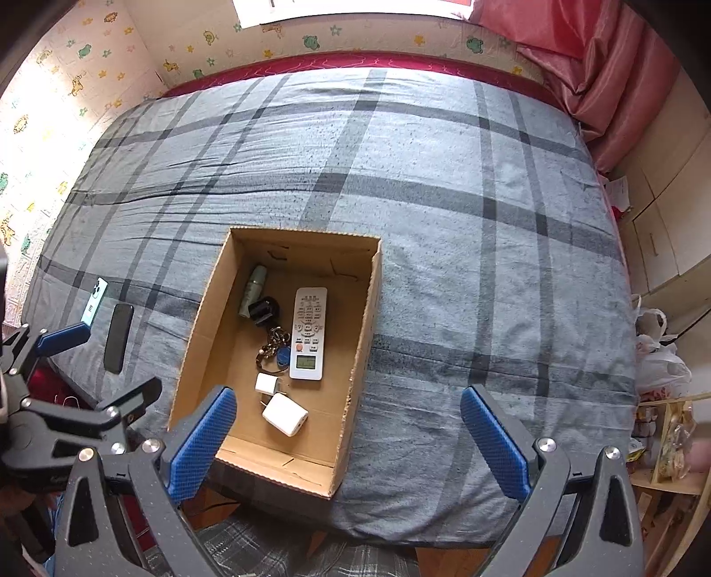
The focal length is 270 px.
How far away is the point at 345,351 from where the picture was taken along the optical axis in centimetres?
39.0

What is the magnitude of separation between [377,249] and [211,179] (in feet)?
1.630

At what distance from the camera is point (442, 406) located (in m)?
0.348

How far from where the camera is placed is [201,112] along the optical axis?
2.202ft

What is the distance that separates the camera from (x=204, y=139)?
2.028 feet

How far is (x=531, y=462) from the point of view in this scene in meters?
0.064

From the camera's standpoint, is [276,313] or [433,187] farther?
[433,187]

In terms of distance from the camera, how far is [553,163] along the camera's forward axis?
46.6 cm

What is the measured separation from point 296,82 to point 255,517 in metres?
1.099

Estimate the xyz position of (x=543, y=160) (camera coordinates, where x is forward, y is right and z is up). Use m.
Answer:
(0.473, 0.470, 0.363)

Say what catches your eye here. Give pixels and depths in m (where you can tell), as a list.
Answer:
- black phone [119, 337]: 0.434 m
- white remote [309, 333]: 0.383 m
- blue tag [283, 359]: 0.391 m
- open cardboard box [196, 329]: 0.312 m
- red curtain [613, 67]
- teal phone [94, 306]

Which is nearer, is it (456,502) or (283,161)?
(456,502)

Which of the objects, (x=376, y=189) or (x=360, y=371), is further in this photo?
(x=376, y=189)

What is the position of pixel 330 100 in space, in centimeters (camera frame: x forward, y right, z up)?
(59.2, -5.5, 56.8)

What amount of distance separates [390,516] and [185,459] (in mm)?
349

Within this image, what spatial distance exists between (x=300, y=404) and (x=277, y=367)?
6.4cm

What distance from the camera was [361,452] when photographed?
339mm

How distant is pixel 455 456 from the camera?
12.65 inches
